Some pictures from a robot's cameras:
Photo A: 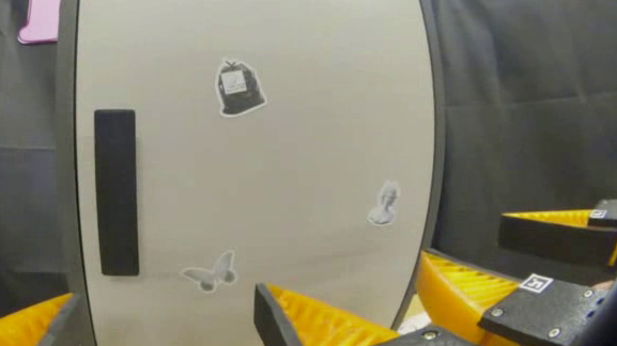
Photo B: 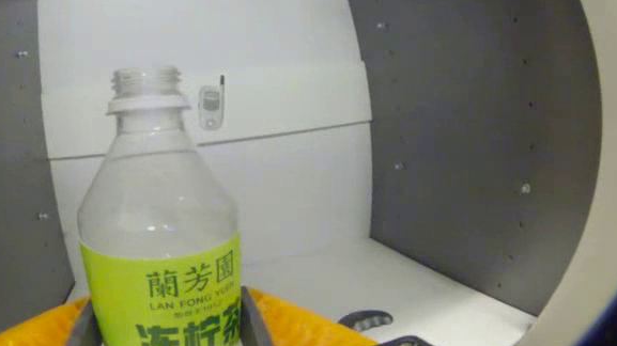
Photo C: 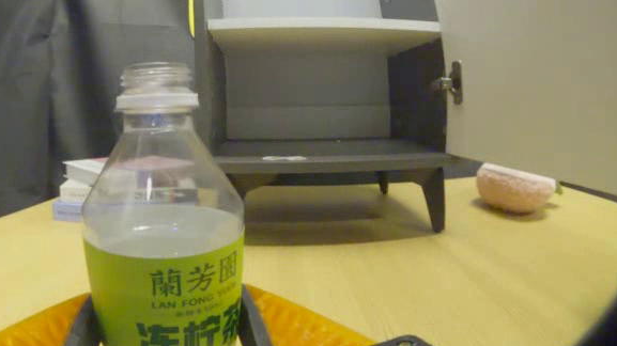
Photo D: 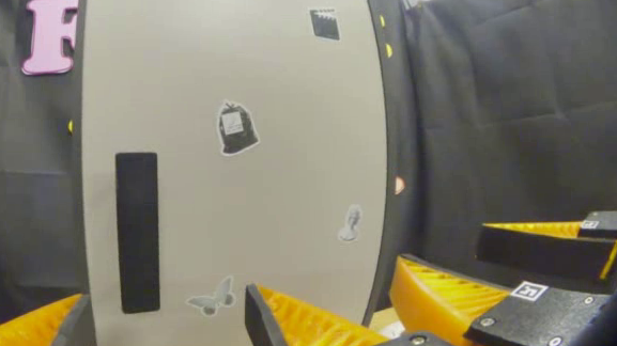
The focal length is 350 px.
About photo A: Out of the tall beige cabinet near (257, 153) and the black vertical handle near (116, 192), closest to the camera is the black vertical handle.
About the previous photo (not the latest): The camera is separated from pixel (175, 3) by 98 centimetres.
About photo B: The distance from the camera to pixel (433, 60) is 31 centimetres.
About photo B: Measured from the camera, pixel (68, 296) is 29 centimetres away.
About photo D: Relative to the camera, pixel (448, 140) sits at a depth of 125 centimetres.
